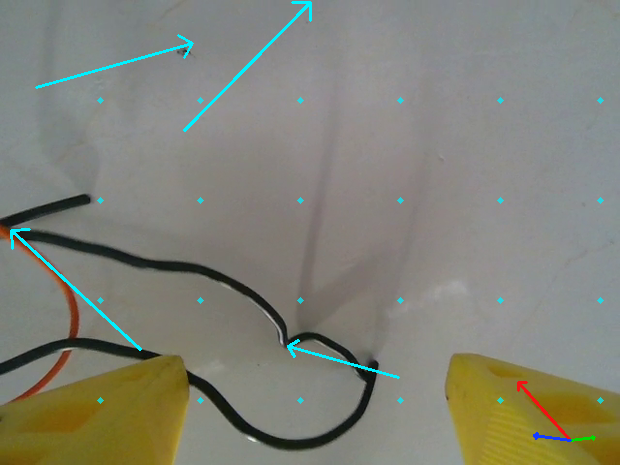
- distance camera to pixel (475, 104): 12.1 cm
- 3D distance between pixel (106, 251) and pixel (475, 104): 12.0 cm
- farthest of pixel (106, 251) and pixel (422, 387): pixel (422, 387)
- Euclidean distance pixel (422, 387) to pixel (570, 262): 7.0 cm
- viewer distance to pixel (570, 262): 13.6 cm
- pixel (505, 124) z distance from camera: 12.4 cm
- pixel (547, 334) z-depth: 13.9 cm
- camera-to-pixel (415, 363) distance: 12.9 cm
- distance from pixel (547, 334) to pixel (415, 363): 5.3 cm
